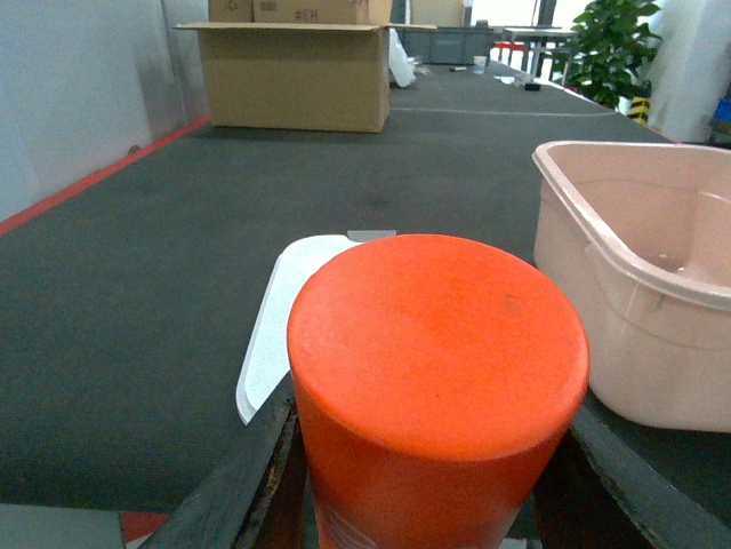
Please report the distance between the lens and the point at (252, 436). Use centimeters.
7.3 centimeters
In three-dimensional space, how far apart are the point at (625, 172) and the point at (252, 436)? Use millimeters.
572 millimeters
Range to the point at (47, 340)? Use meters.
0.449 meters
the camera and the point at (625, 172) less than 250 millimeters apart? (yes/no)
no
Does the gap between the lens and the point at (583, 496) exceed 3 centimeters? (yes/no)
yes
